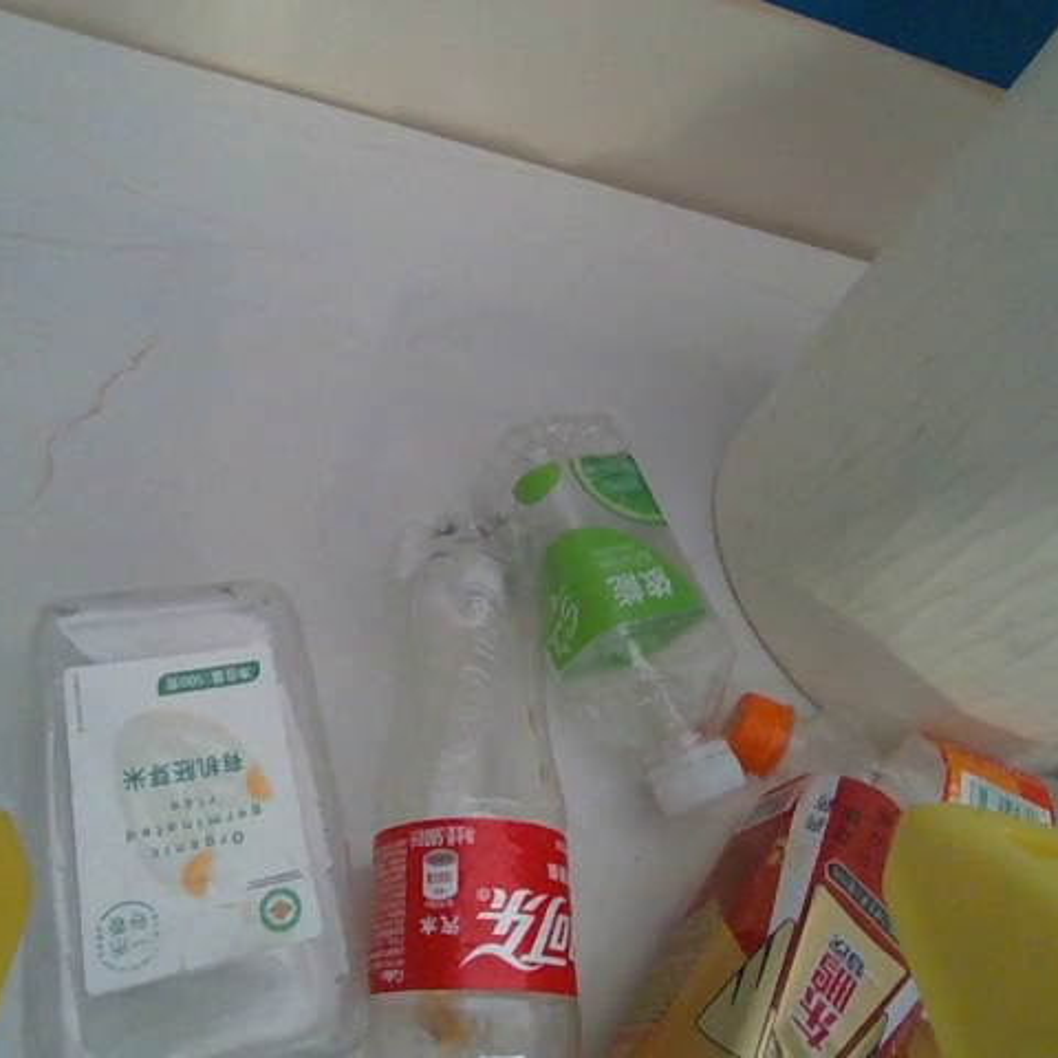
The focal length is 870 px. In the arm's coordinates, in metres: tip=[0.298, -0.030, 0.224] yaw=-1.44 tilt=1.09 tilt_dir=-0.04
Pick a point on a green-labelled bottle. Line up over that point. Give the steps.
Green-labelled bottle: at (618, 598)
Where the gripper would land: (261, 1012)
Error right in the image ≈ 0.112 m
Error up in the image ≈ 0.136 m
Image right, in the arm's axes = (cos(yaw), sin(yaw)) = (cos(-1.44), sin(-1.44)) = (0.130, -0.991)
Image up, in the arm's axes = (-sin(yaw), cos(yaw)) = (0.991, 0.130)
Move = error right × image right + error up × image up = 0.112 × (0.130, -0.991) + 0.136 × (0.991, 0.130) = (0.149, -0.093) m
Goal = tip + move = (0.298, -0.030) + (0.149, -0.093) = (0.447, -0.123) m
Distance to move = √(0.149² + (-0.093)²) = 0.176 m
Lined up before the move (within 0.02 m)? 0.176 ≥ 0.02, so no
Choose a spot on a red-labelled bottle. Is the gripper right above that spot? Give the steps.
Red-labelled bottle: at (474, 884)
Where the gripper would land: (261, 1012)
Error right in the image ≈ 0.056 m
Error up in the image ≈ 0.034 m
Image right, in the arm's axes = (cos(yaw), sin(yaw)) = (cos(-1.44), sin(-1.44)) = (0.130, -0.991)
Image up, in the arm's axes = (-sin(yaw), cos(yaw)) = (0.991, 0.130)
Move = error right × image right + error up × image up = 0.056 × (0.130, -0.991) + 0.034 × (0.991, 0.130) = (0.041, -0.051) m
Goal = tip + move = (0.298, -0.030) + (0.041, -0.051) = (0.339, -0.081) m
Distance to move = √(0.041² + (-0.051)²) = 0.065 m
Lined up (within 0.02 m)? 0.065 ≥ 0.02, so no
